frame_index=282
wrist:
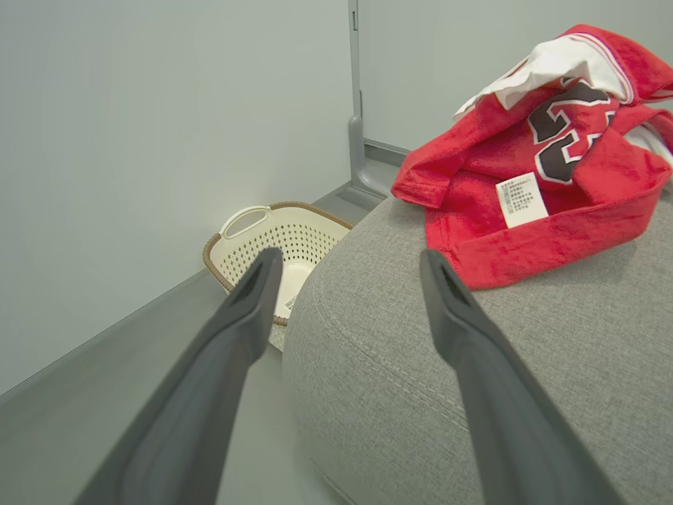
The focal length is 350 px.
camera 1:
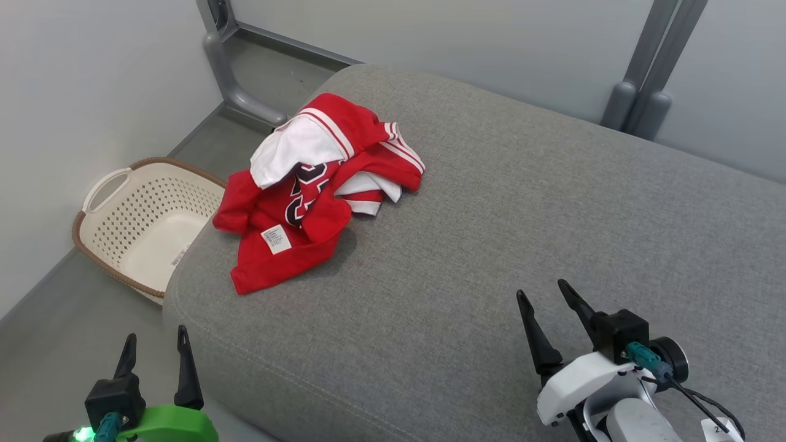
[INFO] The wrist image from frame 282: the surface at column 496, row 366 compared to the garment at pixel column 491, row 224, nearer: The surface at column 496, row 366.
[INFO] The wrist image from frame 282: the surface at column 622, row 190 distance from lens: 20.5 cm.
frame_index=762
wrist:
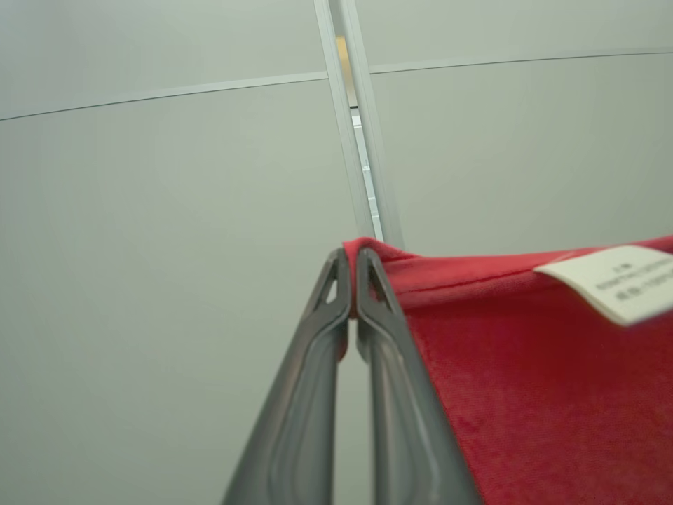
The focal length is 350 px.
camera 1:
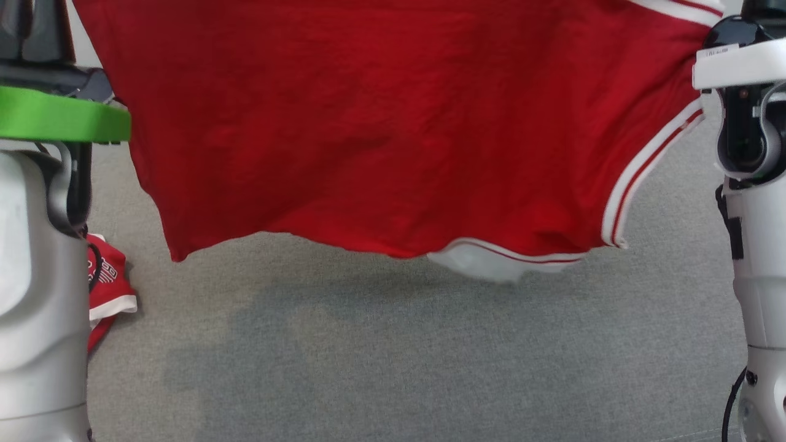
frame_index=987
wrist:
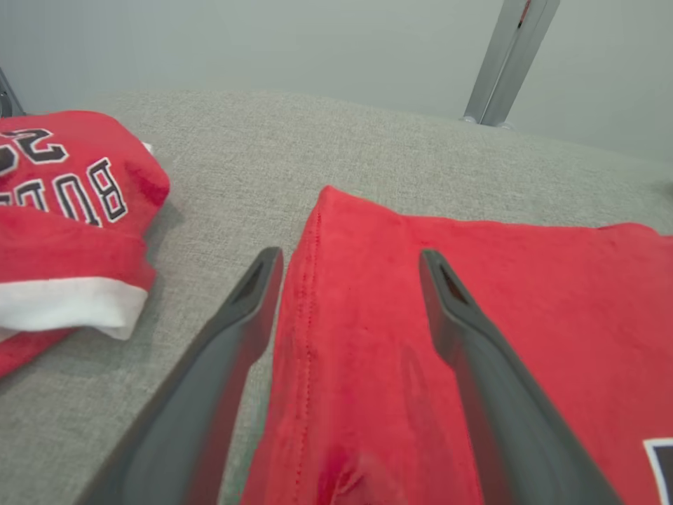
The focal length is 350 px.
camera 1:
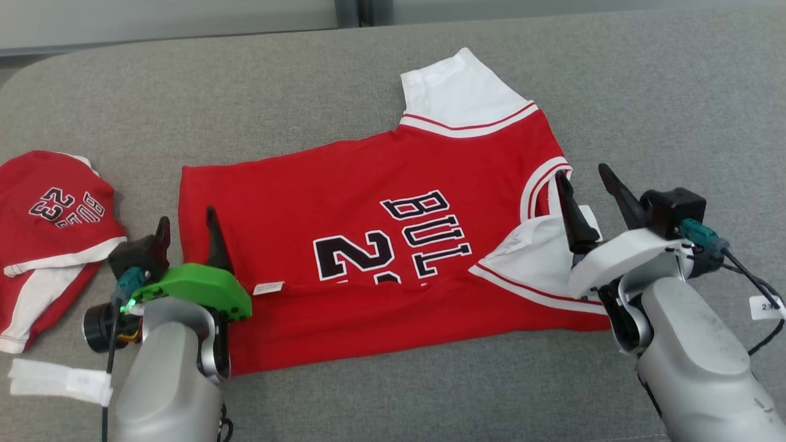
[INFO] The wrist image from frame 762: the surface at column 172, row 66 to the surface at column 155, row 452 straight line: 70.8 cm.
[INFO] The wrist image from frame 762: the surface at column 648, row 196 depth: 77.0 cm.
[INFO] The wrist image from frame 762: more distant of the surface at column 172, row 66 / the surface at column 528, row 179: The surface at column 528, row 179.
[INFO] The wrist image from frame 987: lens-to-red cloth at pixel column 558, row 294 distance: 16.1 cm.
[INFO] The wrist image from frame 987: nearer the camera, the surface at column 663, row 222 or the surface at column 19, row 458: The surface at column 19, row 458.
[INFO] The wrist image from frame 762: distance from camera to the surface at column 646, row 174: 77.9 cm.
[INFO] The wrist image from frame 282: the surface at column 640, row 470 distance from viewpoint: 15.7 cm.
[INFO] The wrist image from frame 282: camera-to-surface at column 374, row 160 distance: 116.7 cm.
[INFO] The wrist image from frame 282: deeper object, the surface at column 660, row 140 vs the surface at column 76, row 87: The surface at column 76, row 87.
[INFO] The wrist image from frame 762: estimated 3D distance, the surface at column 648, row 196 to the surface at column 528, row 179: 31.5 cm.
